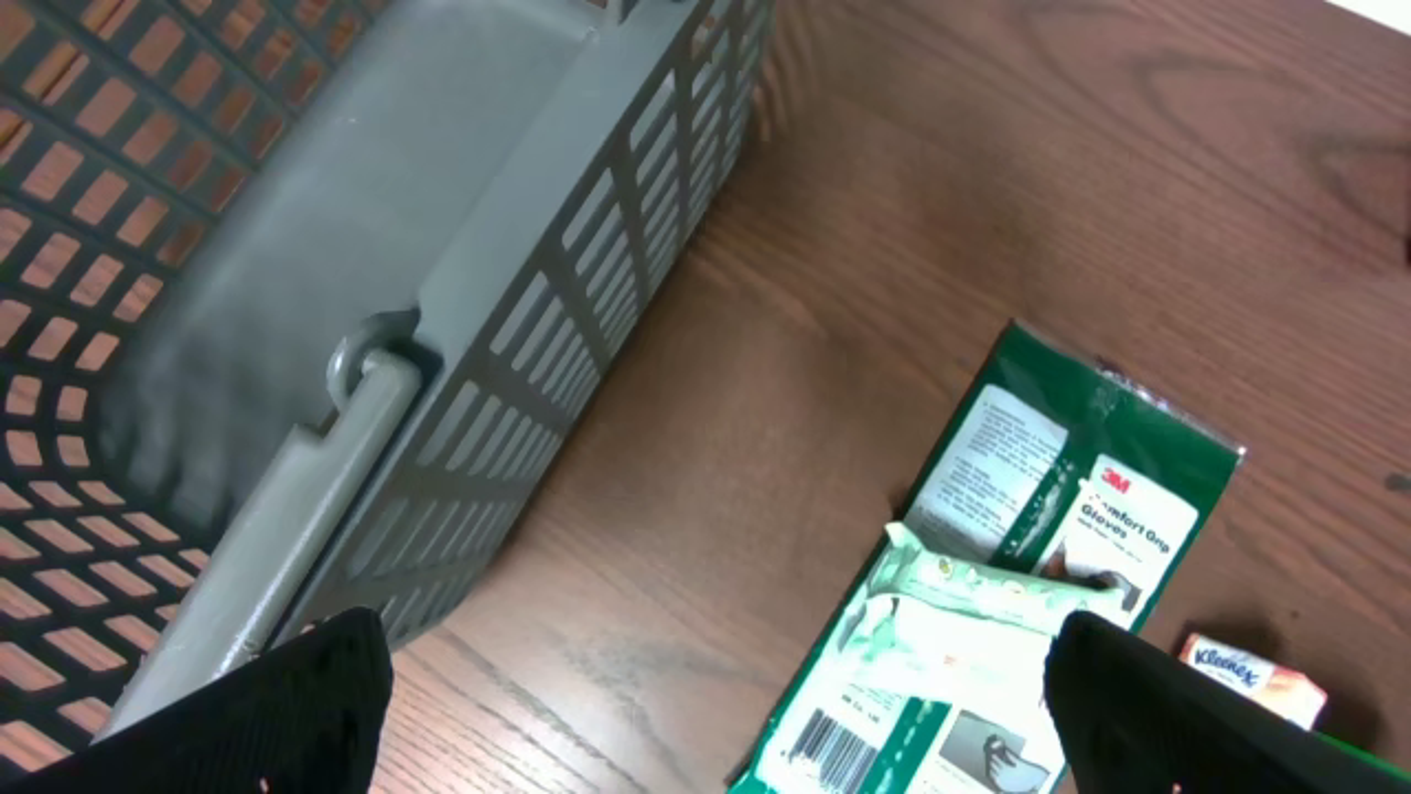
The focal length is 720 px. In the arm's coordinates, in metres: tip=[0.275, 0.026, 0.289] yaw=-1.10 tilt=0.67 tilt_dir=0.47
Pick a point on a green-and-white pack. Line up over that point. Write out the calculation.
Green-and-white pack: pixel (1065, 492)
Going straight down, the gripper lands at: (706, 581)
Gap right in the image ≈ 0.190 m
Gap up in the image ≈ 0.048 m
Image right, in the arm's axes = (cos(yaw), sin(yaw)) = (cos(-1.10), sin(-1.10)) = (0.454, -0.891)
Image up, in the arm's axes = (-sin(yaw), cos(yaw)) = (0.891, 0.454)
Move = gap right × image right + gap up × image up = 0.190 × (0.454, -0.891) + 0.048 × (0.891, 0.454) = (0.129, -0.147) m
Goal = tip + move = (0.275, 0.026) + (0.129, -0.147) = (0.404, -0.121) m
Distance to move = √(0.129² + (-0.147)²) = 0.196 m
Lined up before the move (within 0.02 m)? 0.196 ≥ 0.02, so no
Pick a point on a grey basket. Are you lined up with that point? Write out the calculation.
Grey basket: pixel (305, 353)
Going straight down, the gripper lands at: (706, 581)
Gap right in the image ≈ -0.224 m
Gap up in the image ≈ 0.120 m
Image right, in the arm's axes = (cos(yaw), sin(yaw)) = (cos(-1.10), sin(-1.10)) = (0.454, -0.891)
Image up, in the arm's axes = (-sin(yaw), cos(yaw)) = (0.891, 0.454)
Move = gap right × image right + gap up × image up = -0.224 × (0.454, -0.891) + 0.120 × (0.891, 0.454) = (0.005, 0.254) m
Goal = tip + move = (0.275, 0.026) + (0.005, 0.254) = (0.280, 0.280) m
Distance to move = √(0.005² + 0.254²) = 0.254 m
Lined up (within 0.02 m)? 0.254 ≥ 0.02, so no
